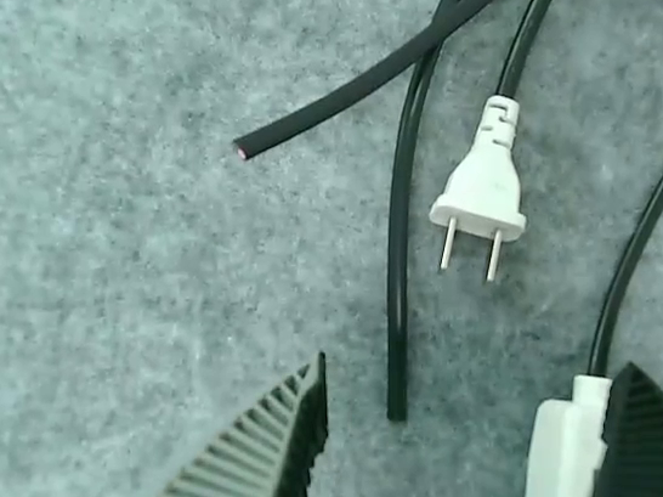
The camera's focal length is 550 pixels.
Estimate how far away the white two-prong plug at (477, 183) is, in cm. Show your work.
Actual size ~ 1.8 cm
Opposite edges: (453, 171), (519, 206)
Size in the image = sqrt((519 - 453)**2 + (206 - 171)**2) = 75 px
Depth = focal length * actual size / size in the image = 550 * 1.8 / 75 = 13.2 cm
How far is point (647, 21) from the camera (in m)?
0.15
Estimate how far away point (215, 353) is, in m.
0.14
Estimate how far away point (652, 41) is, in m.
0.15
